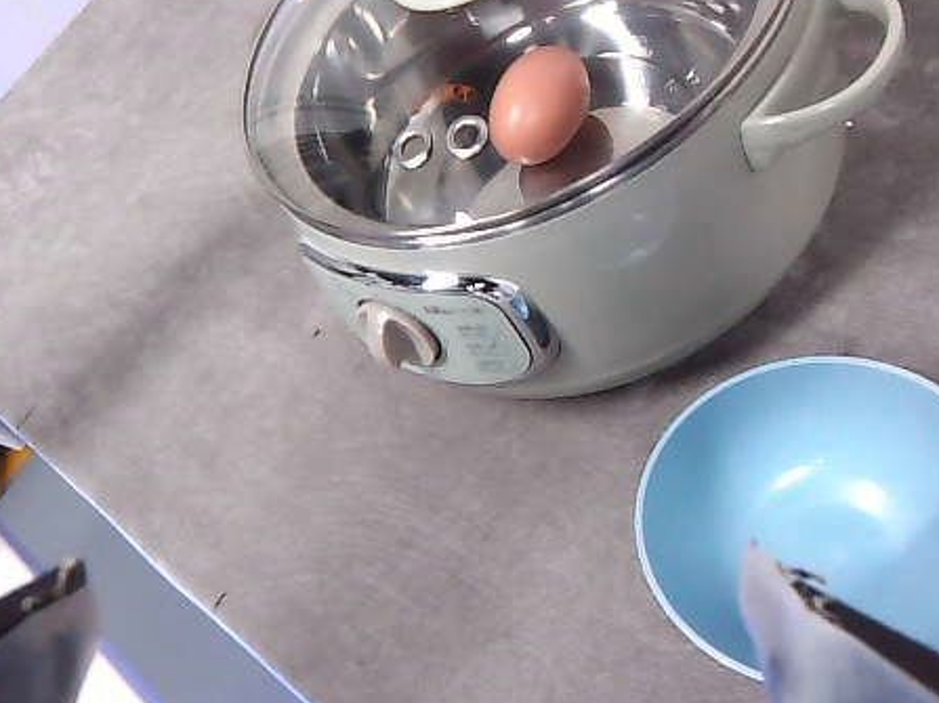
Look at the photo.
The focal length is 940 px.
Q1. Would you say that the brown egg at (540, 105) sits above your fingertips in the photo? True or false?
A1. True.

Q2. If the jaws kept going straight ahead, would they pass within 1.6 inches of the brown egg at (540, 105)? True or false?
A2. false

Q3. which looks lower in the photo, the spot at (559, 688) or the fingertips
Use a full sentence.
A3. In the photo, the spot at (559, 688) appears lower than the fingertips.

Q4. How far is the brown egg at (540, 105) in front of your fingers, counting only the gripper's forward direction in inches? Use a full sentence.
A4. Measured along the approach axis, the fingertips are short of the brown egg at (540, 105) by 12.8 inches.

